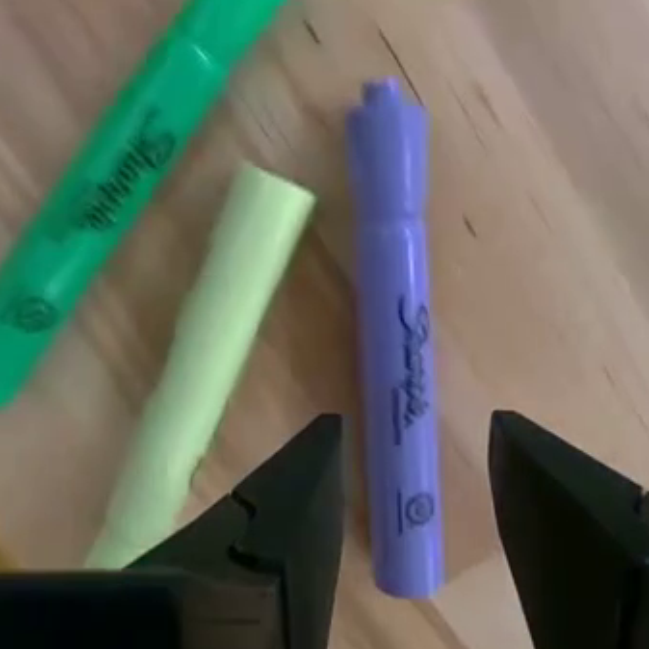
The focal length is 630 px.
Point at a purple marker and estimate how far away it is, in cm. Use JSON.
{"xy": [395, 318], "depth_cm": 14.8}
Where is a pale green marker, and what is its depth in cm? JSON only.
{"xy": [201, 376], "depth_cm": 14.4}
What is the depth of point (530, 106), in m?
0.157
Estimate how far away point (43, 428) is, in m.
0.161
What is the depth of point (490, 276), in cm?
16.6
